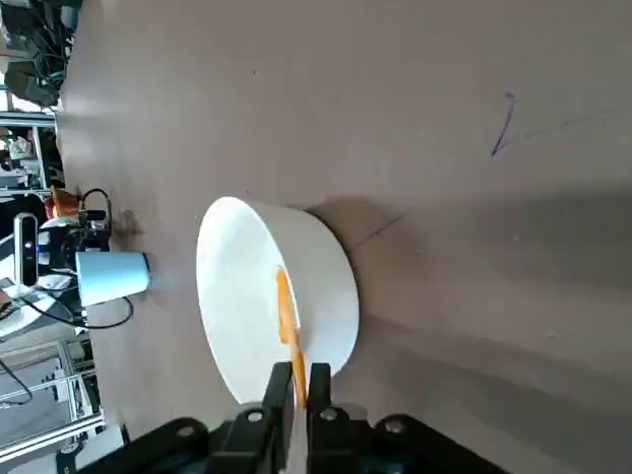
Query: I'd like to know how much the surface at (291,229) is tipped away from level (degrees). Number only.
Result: 75
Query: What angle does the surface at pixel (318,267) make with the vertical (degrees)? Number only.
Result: 14
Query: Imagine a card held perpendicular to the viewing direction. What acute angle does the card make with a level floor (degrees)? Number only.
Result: 55
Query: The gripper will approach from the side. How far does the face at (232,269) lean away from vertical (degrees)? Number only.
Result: 28
